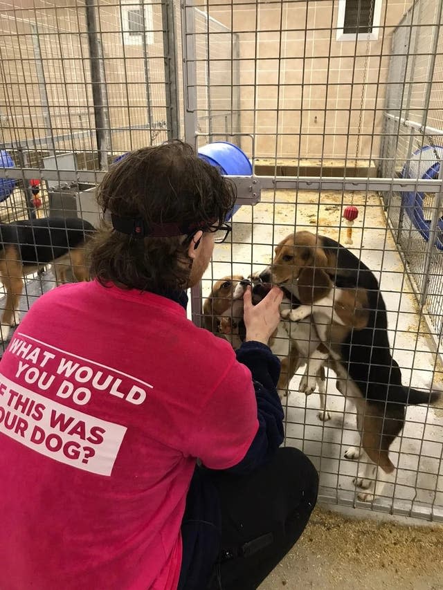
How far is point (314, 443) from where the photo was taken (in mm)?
2389

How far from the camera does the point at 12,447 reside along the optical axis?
1004 millimetres

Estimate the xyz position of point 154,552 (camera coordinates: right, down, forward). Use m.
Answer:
(-0.15, 0.57, 1.06)

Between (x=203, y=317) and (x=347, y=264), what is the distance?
0.69 metres

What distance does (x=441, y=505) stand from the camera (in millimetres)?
2014

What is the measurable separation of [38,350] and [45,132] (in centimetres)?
558

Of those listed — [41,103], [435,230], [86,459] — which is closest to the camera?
[86,459]

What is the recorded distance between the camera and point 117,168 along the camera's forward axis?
112 cm

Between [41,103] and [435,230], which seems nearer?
[435,230]

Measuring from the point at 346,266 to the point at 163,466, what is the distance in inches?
55.2

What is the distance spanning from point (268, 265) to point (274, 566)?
1105 mm

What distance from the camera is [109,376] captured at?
0.97m

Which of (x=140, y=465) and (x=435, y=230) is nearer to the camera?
(x=140, y=465)

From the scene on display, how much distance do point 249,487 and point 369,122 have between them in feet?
26.4

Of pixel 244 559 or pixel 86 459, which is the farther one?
pixel 244 559

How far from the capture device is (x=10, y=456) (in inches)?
39.4

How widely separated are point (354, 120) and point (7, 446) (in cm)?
802

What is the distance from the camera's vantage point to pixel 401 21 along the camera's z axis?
689 cm

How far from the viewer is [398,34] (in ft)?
23.5

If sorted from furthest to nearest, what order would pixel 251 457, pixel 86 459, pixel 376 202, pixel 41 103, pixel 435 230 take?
pixel 376 202, pixel 41 103, pixel 435 230, pixel 251 457, pixel 86 459

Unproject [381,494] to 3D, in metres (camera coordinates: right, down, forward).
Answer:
(0.70, 0.87, 2.09)

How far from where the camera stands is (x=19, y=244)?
7.46 ft

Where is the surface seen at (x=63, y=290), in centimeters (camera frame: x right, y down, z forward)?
(-39, -1, 120)
